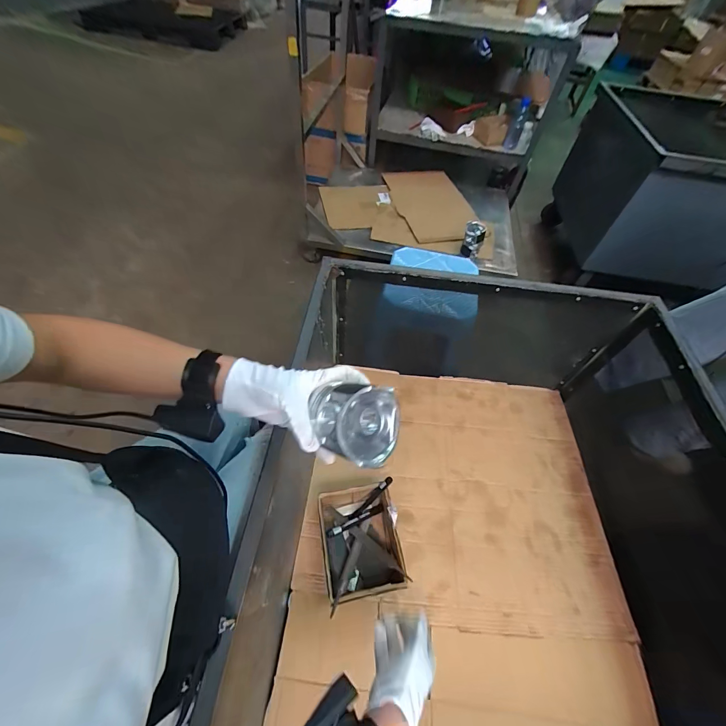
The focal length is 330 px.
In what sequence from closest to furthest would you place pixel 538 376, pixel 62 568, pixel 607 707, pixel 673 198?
1. pixel 62 568
2. pixel 607 707
3. pixel 538 376
4. pixel 673 198

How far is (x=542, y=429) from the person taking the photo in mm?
917

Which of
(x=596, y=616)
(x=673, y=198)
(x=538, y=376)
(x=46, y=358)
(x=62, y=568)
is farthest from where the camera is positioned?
(x=673, y=198)

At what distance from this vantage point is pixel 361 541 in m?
0.687

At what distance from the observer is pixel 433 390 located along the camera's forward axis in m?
0.973

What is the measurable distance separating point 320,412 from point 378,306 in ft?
2.224

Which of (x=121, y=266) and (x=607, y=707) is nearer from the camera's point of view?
(x=607, y=707)

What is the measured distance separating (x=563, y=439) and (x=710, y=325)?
0.449 meters

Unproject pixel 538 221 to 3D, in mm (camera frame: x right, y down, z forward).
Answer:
(1093, -880, 2081)

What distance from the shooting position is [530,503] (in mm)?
802

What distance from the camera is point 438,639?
0.643 meters

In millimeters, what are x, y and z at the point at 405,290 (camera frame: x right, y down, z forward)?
(121, -207, 951)

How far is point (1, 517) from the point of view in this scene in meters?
0.195

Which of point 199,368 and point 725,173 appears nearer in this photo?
point 199,368

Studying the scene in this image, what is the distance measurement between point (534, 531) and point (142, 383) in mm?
835

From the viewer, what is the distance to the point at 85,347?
35.4 cm

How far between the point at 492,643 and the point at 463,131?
226.4 centimetres

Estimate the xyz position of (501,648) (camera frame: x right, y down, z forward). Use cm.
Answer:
(26.2, 54.2, 63.6)

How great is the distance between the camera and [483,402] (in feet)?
3.174

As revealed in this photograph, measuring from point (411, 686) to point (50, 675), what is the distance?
388 millimetres

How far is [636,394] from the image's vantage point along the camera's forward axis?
1.112 meters

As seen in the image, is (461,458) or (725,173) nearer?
(461,458)

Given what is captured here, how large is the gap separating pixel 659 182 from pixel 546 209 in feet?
2.816
